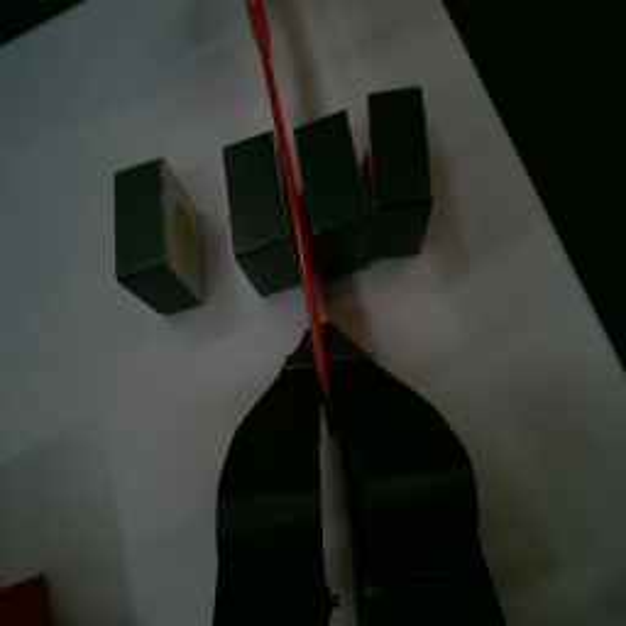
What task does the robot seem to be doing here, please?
Pretend slicing with a toy knife

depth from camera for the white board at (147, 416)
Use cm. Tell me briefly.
Its depth is about 16.1 centimeters.

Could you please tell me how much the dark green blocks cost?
I'm sorry, but the photo can't tell me what the blocks cost.

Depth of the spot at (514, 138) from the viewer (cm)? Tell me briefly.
About 15.9 centimeters from the camera.

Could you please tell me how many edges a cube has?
Twelve edges

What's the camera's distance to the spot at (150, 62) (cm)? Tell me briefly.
Maybe 18.5 centimeters.

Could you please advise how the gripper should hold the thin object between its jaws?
Firmly, keeping it steady

